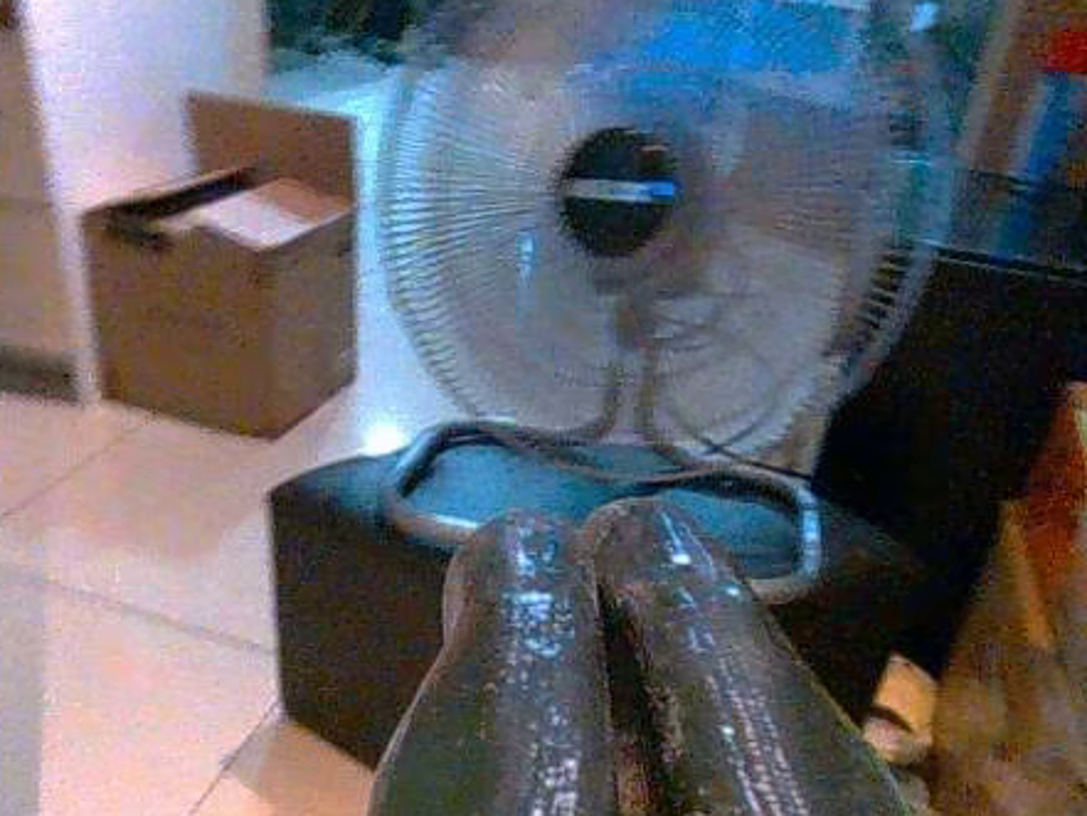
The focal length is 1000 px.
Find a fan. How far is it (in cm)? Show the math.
Pixel: (666, 173)
Edge pixels: (381, 226), (943, 212)
Size in the image = sqrt((943 - 381)^2 + (226 - 212)^2) = 562 px
Physical size: about 43.1 cm
Distance from the camera = focal length * physical size / size in the image = 1000 * 43.1 / 562 = 76.7 cm
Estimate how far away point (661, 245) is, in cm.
73.9
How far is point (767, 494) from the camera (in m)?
0.943
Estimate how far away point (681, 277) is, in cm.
77.7
